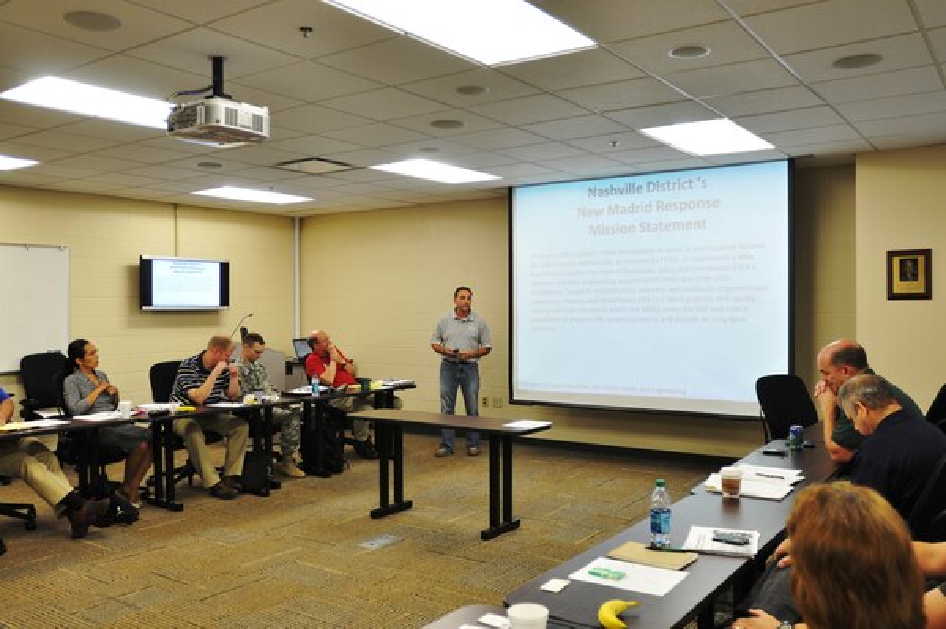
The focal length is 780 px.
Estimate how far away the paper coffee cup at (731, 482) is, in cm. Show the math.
Edges: (730, 466), (730, 499)
Physical size ≈ 12.5 cm
Apparent size = 499 - 466 = 33 px
Depth = focal length × physical size / apparent size = 780 × 12.5 / 33 = 295.5 cm
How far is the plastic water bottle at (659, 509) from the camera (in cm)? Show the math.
Edges: (659, 478), (659, 548)
Physical size ≈ 21.5 cm
Apparent size = 548 - 478 = 70 px
Depth = focal length × physical size / apparent size = 780 × 21.5 / 70 = 239.6 cm
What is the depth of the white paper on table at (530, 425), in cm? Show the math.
Edges: (503, 425), (551, 425)
Physical size ≈ 31.0 cm
Apparent size = 551 - 503 = 48 px
Depth = focal length × physical size / apparent size = 780 × 31.0 / 48 = 503.8 cm
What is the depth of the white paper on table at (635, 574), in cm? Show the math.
Edges: (567, 577), (687, 573)
Physical size ≈ 32.4 cm
Apparent size = √((687 - 567)² + (577 - 573)²) = 120 px
Depth = focal length × physical size / apparent size = 780 × 32.4 / 120 = 210.6 cm
